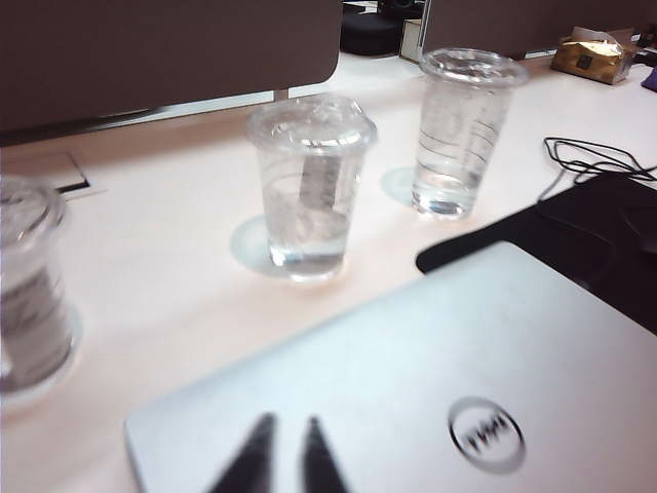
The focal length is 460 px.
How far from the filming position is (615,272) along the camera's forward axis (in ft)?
1.359

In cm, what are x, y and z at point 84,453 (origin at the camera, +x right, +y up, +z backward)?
(-13.9, -11.3, -25.7)

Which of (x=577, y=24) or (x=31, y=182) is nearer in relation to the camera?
(x=31, y=182)

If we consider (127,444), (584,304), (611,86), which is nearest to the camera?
(127,444)

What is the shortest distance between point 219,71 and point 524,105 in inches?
20.77

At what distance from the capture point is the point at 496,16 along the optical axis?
0.930 metres

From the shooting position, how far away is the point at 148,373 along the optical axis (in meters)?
0.303

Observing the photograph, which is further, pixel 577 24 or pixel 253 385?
pixel 577 24

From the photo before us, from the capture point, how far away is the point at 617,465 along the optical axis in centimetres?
24.7

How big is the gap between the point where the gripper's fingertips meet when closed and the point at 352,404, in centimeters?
18.0

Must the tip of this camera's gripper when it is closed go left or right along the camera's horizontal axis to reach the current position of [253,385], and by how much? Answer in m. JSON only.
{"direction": "left", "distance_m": 0.040}

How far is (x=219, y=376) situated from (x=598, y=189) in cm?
49.1

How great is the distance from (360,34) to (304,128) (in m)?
0.761

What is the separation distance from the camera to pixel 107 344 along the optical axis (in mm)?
320

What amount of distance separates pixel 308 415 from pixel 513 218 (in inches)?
12.72

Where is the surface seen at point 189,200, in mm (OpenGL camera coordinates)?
(-152, 48, -481)

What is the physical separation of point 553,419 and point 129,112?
2.027 feet

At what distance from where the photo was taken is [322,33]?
27.83 inches

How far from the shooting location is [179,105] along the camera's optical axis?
2.285ft

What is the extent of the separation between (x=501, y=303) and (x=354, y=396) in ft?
0.463

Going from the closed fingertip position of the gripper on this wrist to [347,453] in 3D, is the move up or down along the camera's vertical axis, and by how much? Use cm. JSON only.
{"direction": "down", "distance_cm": 6.9}

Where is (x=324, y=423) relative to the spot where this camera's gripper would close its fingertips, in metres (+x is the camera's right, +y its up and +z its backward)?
(0.002, -0.058, -0.160)

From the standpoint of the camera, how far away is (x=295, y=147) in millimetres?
310

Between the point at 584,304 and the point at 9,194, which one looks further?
the point at 584,304

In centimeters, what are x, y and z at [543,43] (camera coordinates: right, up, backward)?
(47.2, 46.7, -107.2)

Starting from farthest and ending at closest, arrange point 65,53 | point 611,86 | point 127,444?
point 611,86 > point 65,53 > point 127,444

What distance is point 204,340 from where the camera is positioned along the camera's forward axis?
329 mm
